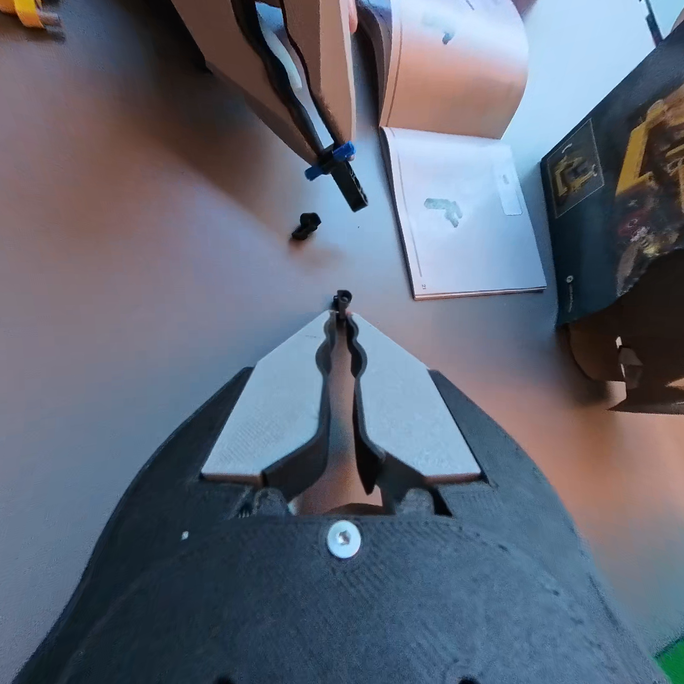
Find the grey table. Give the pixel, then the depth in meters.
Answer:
(148, 296), 0.134 meters

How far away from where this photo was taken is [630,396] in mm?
181

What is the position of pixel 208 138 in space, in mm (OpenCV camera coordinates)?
(-74, -113, 159)

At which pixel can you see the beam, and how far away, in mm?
(350, 183), 134 mm

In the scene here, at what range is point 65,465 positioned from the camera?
0.369ft

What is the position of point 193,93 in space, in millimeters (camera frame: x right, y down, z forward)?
(-84, -141, 162)

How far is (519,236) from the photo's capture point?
0.653 feet

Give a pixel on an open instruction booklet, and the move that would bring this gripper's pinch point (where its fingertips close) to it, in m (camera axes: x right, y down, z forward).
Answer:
(462,214), offset (0.081, -0.071, 0.039)

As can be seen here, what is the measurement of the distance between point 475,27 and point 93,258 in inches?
10.12

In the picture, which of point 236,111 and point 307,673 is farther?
point 236,111

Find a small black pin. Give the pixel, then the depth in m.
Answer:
(342, 298), 0.153 m

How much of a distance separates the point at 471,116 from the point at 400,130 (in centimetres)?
5.4

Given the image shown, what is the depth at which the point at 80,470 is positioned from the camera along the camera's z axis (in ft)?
0.371

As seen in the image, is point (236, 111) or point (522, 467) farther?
point (236, 111)

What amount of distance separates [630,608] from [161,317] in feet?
0.965

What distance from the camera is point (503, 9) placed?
0.630ft

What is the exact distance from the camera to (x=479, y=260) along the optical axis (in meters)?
0.187

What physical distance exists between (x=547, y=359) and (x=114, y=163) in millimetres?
268

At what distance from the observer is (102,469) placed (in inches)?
4.53

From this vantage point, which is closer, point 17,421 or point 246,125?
point 17,421

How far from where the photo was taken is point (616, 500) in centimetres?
17.5

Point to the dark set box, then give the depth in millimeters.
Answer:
(621, 185), 166 millimeters
